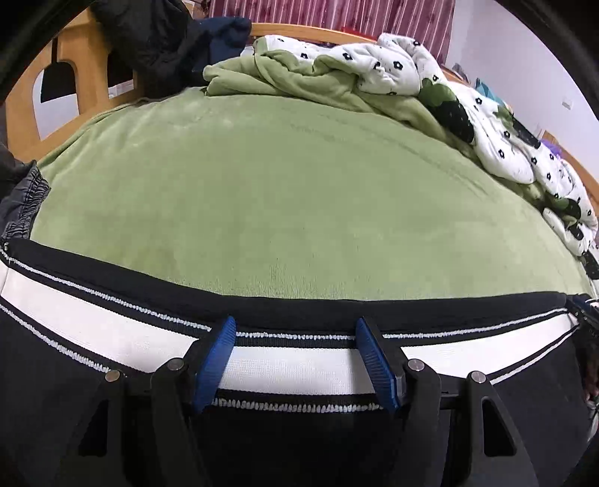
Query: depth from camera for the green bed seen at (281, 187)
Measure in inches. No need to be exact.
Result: 8 in.
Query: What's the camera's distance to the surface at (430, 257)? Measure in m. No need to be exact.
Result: 0.17 m.
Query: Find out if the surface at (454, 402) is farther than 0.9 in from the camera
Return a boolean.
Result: True
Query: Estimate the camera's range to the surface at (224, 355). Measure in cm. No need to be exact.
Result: 9 cm.
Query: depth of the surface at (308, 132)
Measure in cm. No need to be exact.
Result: 31 cm.
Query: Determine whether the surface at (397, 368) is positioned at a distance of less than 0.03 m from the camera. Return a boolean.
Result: False
